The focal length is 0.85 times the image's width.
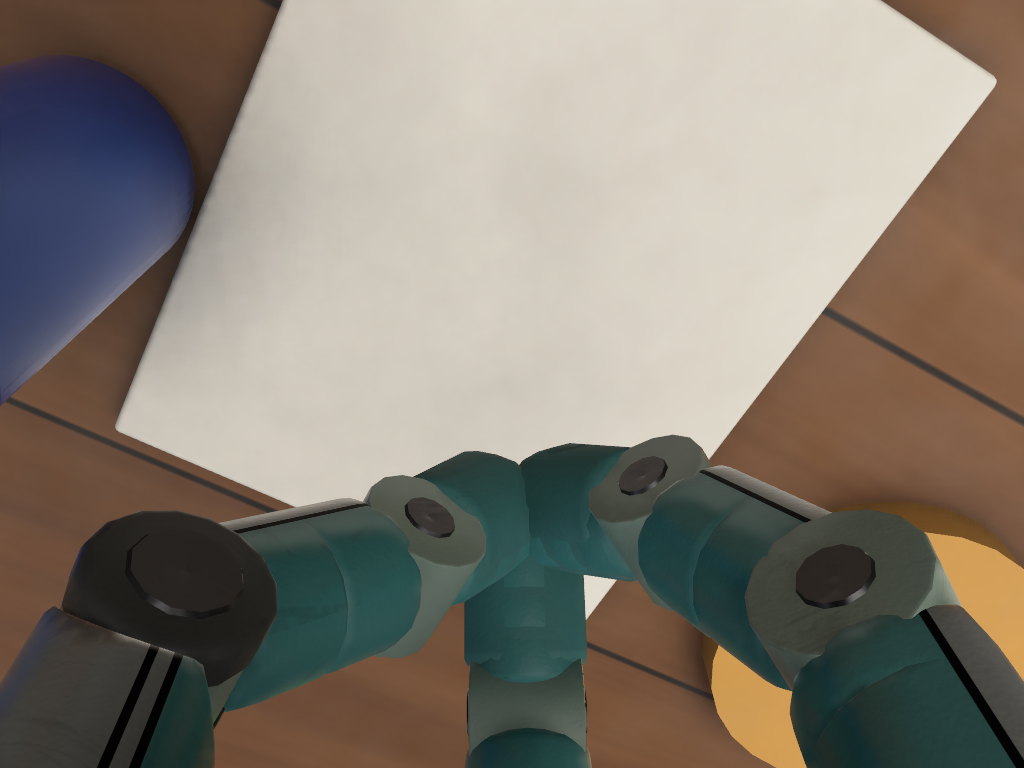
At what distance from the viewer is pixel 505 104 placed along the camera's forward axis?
216mm

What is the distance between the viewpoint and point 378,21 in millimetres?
207

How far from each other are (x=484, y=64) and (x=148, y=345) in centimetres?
12.1

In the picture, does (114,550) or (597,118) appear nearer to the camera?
(114,550)

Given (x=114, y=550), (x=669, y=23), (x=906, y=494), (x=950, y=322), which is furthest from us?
(x=906, y=494)

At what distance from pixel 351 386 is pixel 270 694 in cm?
16.8

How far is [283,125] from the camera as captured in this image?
0.218m

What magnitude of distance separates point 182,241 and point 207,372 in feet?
0.121

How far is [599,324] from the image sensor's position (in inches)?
9.54

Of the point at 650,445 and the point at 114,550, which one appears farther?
the point at 650,445

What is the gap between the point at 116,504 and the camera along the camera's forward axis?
27.9 cm

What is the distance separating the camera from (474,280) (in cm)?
23.6

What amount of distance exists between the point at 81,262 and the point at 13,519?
153 mm

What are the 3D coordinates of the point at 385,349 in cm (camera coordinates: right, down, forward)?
(-3.5, -1.0, 24.6)

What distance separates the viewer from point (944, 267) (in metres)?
0.243

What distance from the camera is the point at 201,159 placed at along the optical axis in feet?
0.753

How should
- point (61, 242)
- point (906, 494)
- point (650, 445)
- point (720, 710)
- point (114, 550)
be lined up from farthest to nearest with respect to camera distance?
point (720, 710) > point (906, 494) > point (61, 242) > point (650, 445) > point (114, 550)

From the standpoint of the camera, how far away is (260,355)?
0.247 m

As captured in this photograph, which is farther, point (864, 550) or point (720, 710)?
point (720, 710)

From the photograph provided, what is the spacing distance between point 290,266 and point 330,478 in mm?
67

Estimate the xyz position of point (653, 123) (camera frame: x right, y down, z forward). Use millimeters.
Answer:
(35, -64, 218)

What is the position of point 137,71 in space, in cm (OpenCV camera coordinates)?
(-9.3, -7.8, 22.0)

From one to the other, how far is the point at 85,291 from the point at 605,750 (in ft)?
0.827
